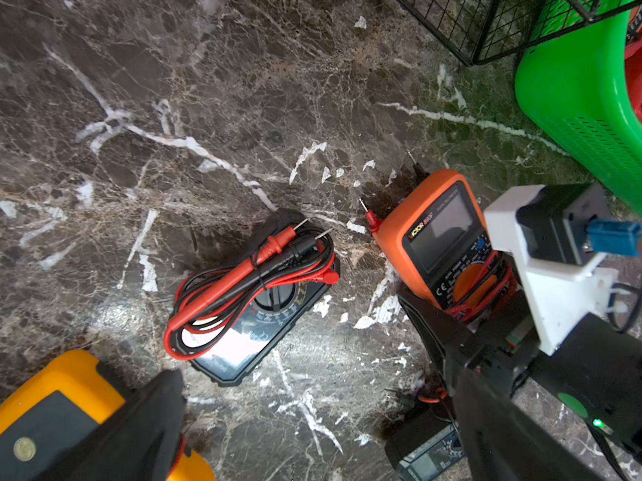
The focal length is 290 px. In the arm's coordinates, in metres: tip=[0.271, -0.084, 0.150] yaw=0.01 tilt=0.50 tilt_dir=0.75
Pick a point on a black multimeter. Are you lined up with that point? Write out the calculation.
Black multimeter: pixel (249, 295)
Spot straight below the gripper: (263, 290)
Gap right in the picture ≈ -0.008 m
Gap up in the picture ≈ -0.003 m
Picture right, in the arm's axes = (cos(yaw), sin(yaw)) = (cos(0.01), sin(0.01)) = (1.000, 0.010)
Picture up, in the arm's axes = (-sin(yaw), cos(yaw)) = (-0.010, 1.000)
Move = gap right · picture right + gap up · picture up = -0.008 · (1.000, 0.010) + (-0.003) · (-0.010, 1.000) = (-0.008, -0.003) m
Target = tip + move = (0.271, -0.084) + (-0.008, -0.003) = (0.263, -0.087) m
Length of the move = √((-0.008)² + (-0.003)²) = 0.009 m
Lined up (within 0.02 m)? 0.009 < 0.02, so yes
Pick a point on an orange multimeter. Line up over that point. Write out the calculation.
Orange multimeter: pixel (438, 242)
Spot straight below the gripper: (263, 290)
Gap right in the picture ≈ 0.135 m
Gap up in the picture ≈ 0.019 m
Picture right, in the arm's axes = (cos(yaw), sin(yaw)) = (cos(0.01), sin(0.01)) = (1.000, 0.010)
Picture up, in the arm's axes = (-sin(yaw), cos(yaw)) = (-0.010, 1.000)
Move = gap right · picture right + gap up · picture up = 0.135 · (1.000, 0.010) + 0.019 · (-0.010, 1.000) = (0.135, 0.020) m
Target = tip + move = (0.271, -0.084) + (0.135, 0.020) = (0.406, -0.064) m
Length of the move = √(0.135² + 0.020²) = 0.136 m
Already lined up (within 0.02 m)? 0.136 ≥ 0.02, so no
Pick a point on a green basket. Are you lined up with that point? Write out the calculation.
Green basket: pixel (584, 113)
Spot straight below the gripper: (263, 290)
Gap right in the picture ≈ 0.252 m
Gap up in the picture ≈ 0.111 m
Picture right, in the arm's axes = (cos(yaw), sin(yaw)) = (cos(0.01), sin(0.01)) = (1.000, 0.010)
Picture up, in the arm's axes = (-sin(yaw), cos(yaw)) = (-0.010, 1.000)
Move = gap right · picture right + gap up · picture up = 0.252 · (1.000, 0.010) + 0.111 · (-0.010, 1.000) = (0.251, 0.114) m
Target = tip + move = (0.271, -0.084) + (0.251, 0.114) = (0.522, 0.030) m
Length of the move = √(0.251² + 0.114²) = 0.276 m
Lined up (within 0.02 m)? 0.276 ≥ 0.02, so no
